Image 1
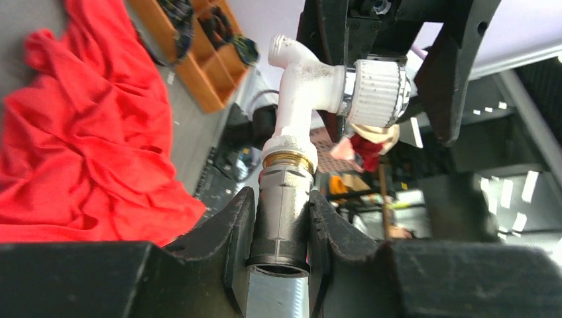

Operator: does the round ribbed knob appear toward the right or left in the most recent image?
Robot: Right.
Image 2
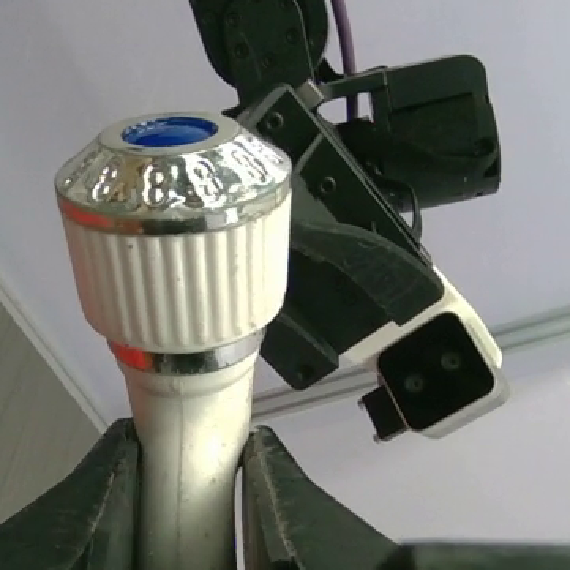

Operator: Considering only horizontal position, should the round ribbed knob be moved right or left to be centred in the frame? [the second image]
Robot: Right.
